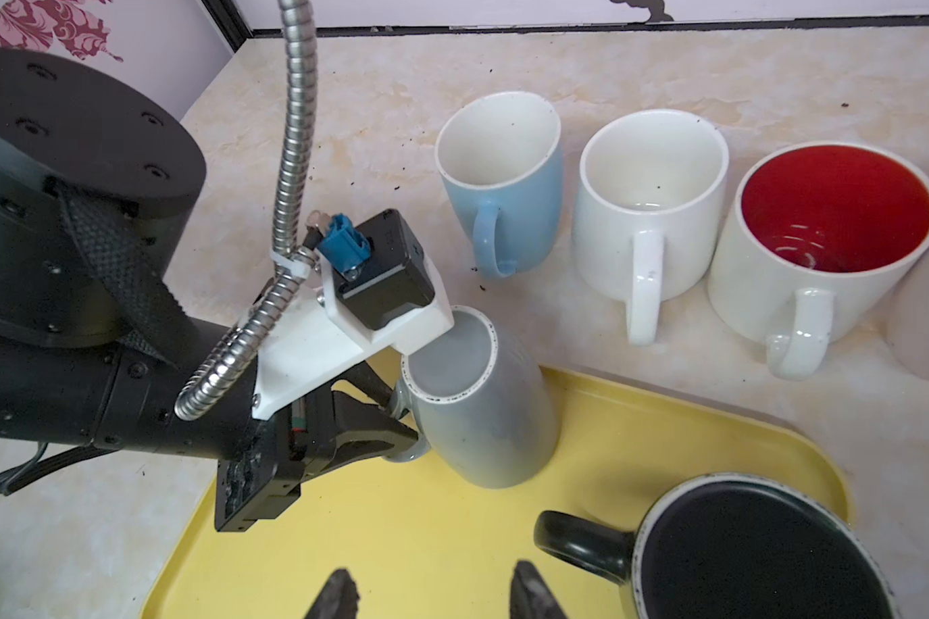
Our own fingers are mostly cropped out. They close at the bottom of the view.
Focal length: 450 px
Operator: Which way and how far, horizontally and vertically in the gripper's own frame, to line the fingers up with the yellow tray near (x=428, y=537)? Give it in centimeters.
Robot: left: 0.4; down: 15.3
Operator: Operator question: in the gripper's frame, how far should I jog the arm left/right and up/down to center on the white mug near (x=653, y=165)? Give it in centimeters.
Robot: right: 14.7; up: 4.6
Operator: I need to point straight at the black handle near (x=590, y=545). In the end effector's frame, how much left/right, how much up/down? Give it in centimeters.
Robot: right: 6.7; down: 7.5
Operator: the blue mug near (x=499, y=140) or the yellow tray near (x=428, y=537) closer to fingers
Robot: yellow tray
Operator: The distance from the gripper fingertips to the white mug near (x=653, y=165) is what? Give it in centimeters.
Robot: 30.3
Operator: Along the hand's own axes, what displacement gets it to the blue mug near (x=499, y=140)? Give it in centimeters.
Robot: right: 4.7; up: 5.9; forward: 29.4
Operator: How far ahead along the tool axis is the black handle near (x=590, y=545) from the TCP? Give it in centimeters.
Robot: 7.5
